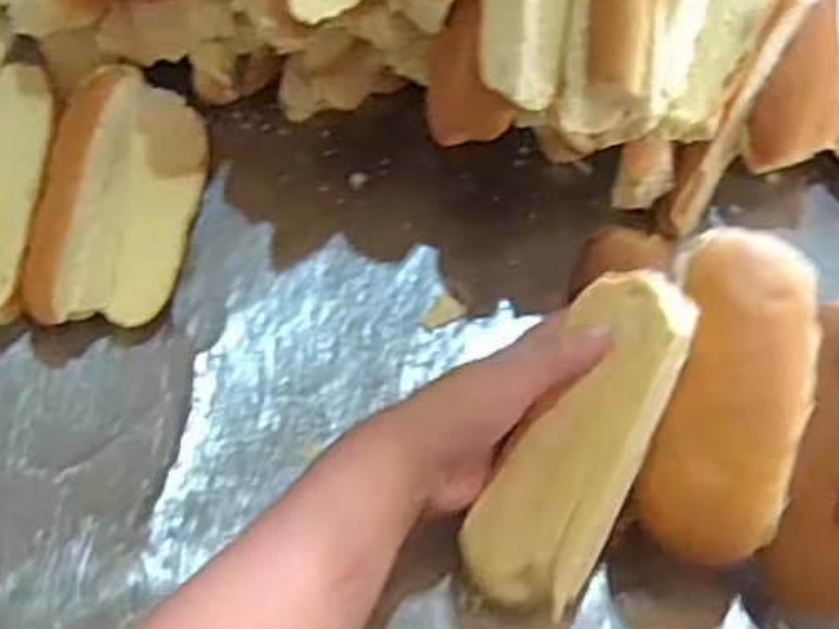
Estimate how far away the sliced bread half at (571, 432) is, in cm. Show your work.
Edges: (662, 273), (498, 605)
Real size ≈ 16.9 cm
Size in pixels = √((662 − 498)² + (605 − 273)²) = 370 px
Focal length ≈ 950 px
Depth = focal length × real size ÷ size in pixels = 950 × 16.9 ÷ 370 = 43.4 cm
